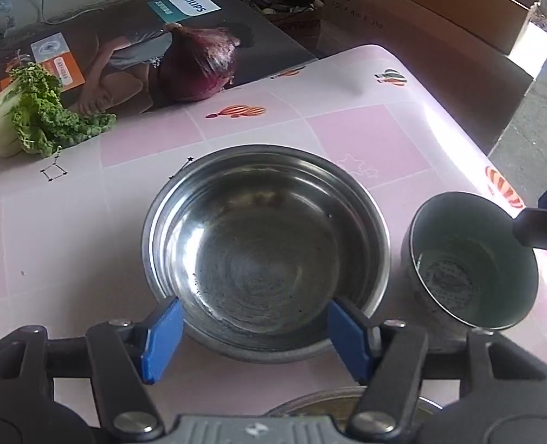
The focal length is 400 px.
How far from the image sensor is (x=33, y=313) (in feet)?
0.878

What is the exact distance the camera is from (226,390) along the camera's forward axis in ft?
0.842

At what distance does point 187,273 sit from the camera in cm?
28.7

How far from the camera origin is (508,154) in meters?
1.143

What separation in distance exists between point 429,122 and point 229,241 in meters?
0.273

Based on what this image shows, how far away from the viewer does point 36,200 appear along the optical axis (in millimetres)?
321

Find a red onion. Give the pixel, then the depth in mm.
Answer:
(200, 63), 423 mm

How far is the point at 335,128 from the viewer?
398mm

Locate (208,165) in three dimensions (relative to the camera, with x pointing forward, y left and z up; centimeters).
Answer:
(30.2, 4.9, 4.2)

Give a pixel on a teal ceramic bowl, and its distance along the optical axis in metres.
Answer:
(471, 268), 0.309 metres

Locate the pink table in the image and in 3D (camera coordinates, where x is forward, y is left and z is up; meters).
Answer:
[35,220], at (0.311, 0.208, 0.001)

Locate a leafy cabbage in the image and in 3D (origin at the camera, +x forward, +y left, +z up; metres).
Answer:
[35, 112], at (0.376, 0.259, 0.119)

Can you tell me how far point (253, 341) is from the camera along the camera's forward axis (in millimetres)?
252

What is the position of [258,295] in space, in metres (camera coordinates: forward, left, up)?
(0.296, 0.011, -0.055)

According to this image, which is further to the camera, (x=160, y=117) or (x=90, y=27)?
(x=90, y=27)

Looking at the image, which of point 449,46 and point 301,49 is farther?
point 449,46

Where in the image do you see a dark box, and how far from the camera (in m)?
(121, 25), 0.580 m

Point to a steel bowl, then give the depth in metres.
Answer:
(265, 253), 0.313 metres

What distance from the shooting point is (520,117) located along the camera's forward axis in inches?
49.98

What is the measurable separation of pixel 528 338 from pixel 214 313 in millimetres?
265

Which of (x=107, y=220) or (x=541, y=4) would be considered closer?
(x=107, y=220)

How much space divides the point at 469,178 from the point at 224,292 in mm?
273

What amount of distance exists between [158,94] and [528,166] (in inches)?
46.09
